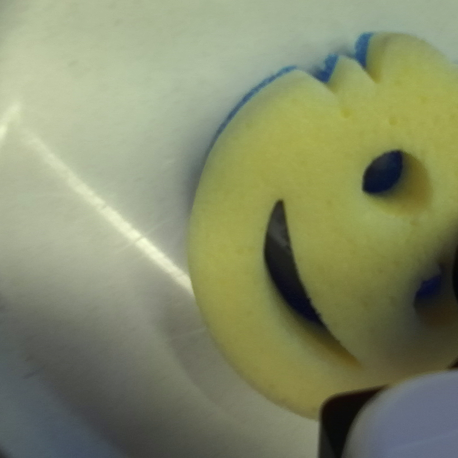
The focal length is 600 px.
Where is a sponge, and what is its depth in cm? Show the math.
Pixel: (298, 142)
Edge pixels: (267, 397), (436, 50)
Span in pixels = sqrt((436 - 267)^2 + (397 - 50)^2) = 386 px
Real span ≈ 10.3 cm
Depth = focal length * real span / span in pixels = 600 * 10.3 / 386 = 16.0 cm
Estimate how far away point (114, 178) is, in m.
0.184
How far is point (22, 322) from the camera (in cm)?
19.0
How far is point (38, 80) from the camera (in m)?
0.171
